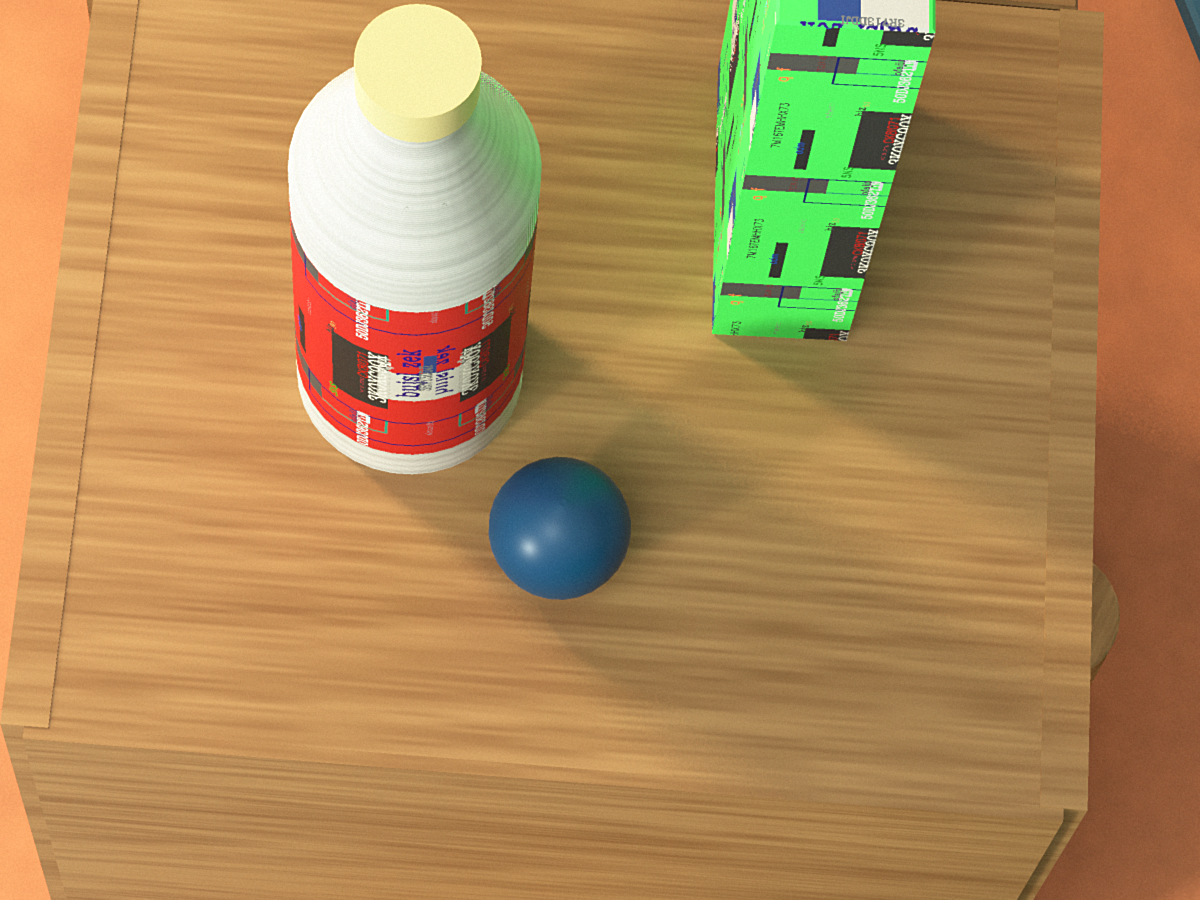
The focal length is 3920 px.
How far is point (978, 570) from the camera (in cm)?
108.4
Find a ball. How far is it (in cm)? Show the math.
Location: (559, 528)
Opposite edges: (509, 578), (609, 478)
Size in the image = sqrt((609 - 509)^2 + (578 - 478)^2) = 141 px
True size ≈ 3.8 cm
Distance from the camera = focal length * true size / size in the image = 3920 * 3.8 / 141 = 105.6 cm
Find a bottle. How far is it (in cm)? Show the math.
Location: (412, 247)
Opposite edges: (290, 228), (534, 249)
Size in the image = sqrt((534 - 290)^2 + (249 - 228)^2) = 245 px
True size ≈ 6.2 cm
Distance from the camera = focal length * true size / size in the image = 3920 * 6.2 / 245 = 99.2 cm
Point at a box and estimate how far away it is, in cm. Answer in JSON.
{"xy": [808, 155], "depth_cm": 99.7}
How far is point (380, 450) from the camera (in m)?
1.071
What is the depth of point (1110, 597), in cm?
133.0
